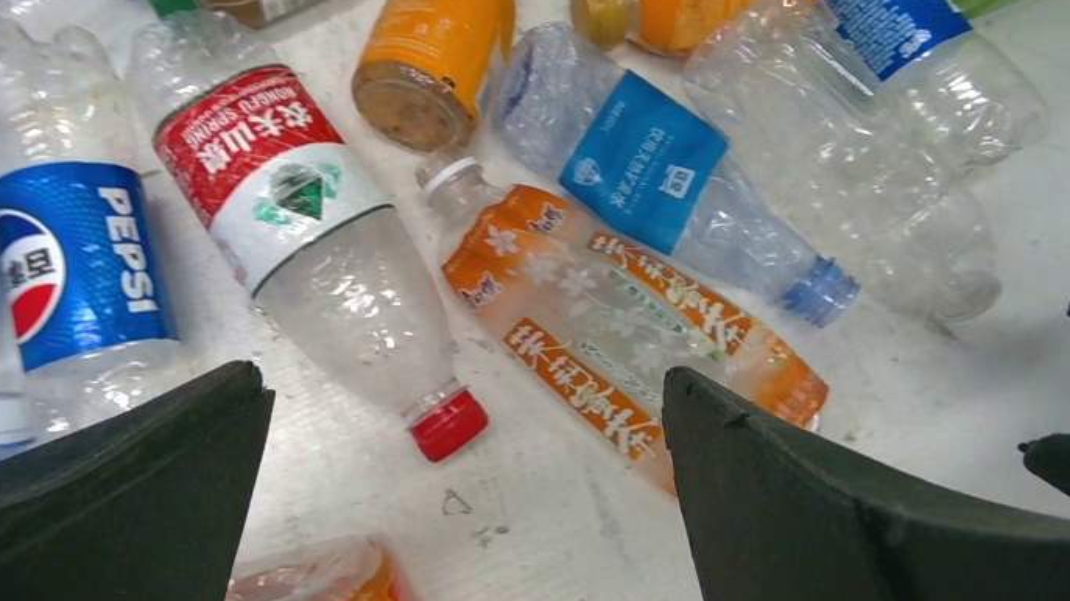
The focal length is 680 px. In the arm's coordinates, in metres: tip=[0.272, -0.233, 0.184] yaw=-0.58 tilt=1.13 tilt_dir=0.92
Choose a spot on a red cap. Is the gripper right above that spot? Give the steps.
Red cap: at (452, 424)
Where the gripper would land: (430, 418)
Error right in the picture ≈ 0.008 m
Error up in the picture ≈ -0.002 m
Picture right, in the arm's axes = (cos(yaw), sin(yaw)) = (cos(-0.58), sin(-0.58)) = (0.836, -0.548)
Picture up, in the arm's axes = (-sin(yaw), cos(yaw)) = (0.548, 0.836)
Move = error right × picture right + error up × picture up = 0.008 × (0.836, -0.548) + (-0.002) × (0.548, 0.836) = (0.006, -0.006) m
Goal = tip + move = (0.272, -0.233) + (0.006, -0.006) = (0.278, -0.239) m
Length of the move = √(0.006² + (-0.006)²) = 0.008 m
Lined up (within 0.02 m)? 0.008 < 0.02, so yes
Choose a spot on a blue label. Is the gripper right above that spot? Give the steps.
Blue label: at (650, 151)
Where the gripper would land: (430, 418)
Error right in the picture ≈ 0.103 m
Error up in the picture ≈ 0.130 m
Picture right, in the arm's axes = (cos(yaw), sin(yaw)) = (cos(-0.58), sin(-0.58)) = (0.836, -0.548)
Picture up, in the arm's axes = (-sin(yaw), cos(yaw)) = (0.548, 0.836)
Move = error right × picture right + error up × picture up = 0.103 × (0.836, -0.548) + 0.130 × (0.548, 0.836) = (0.157, 0.052) m
Goal = tip + move = (0.272, -0.233) + (0.157, 0.052) = (0.429, -0.181) m
Length of the move = √(0.157² + 0.052²) = 0.165 m
Lined up (within 0.02 m)? 0.165 ≥ 0.02, so no
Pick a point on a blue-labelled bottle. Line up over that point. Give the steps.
Blue-labelled bottle: at (91, 307)
Where the gripper would land: (430, 418)
Error right in the picture ≈ -0.132 m
Error up in the picture ≈ 0.039 m
Picture right, in the arm's axes = (cos(yaw), sin(yaw)) = (cos(-0.58), sin(-0.58)) = (0.836, -0.548)
Picture up, in the arm's axes = (-sin(yaw), cos(yaw)) = (0.548, 0.836)
Move = error right × picture right + error up × picture up = -0.132 × (0.836, -0.548) + 0.039 × (0.548, 0.836) = (-0.089, 0.105) m
Goal = tip + move = (0.272, -0.233) + (-0.089, 0.105) = (0.183, -0.128) m
Length of the move = √((-0.089)² + 0.105²) = 0.138 m
Lined up before moving (within 0.02 m)? 0.138 ≥ 0.02, so no
